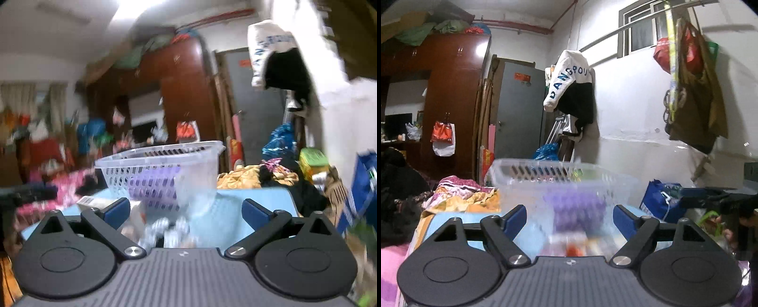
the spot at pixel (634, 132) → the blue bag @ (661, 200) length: 53.3 centimetres.
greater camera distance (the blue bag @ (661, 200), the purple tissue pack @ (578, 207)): The blue bag.
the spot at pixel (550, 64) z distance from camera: 249.7 centimetres.
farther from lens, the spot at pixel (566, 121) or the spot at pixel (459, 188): The spot at pixel (566, 121).
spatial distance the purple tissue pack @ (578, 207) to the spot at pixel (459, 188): 103.9 centimetres.
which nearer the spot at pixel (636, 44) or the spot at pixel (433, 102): The spot at pixel (636, 44).
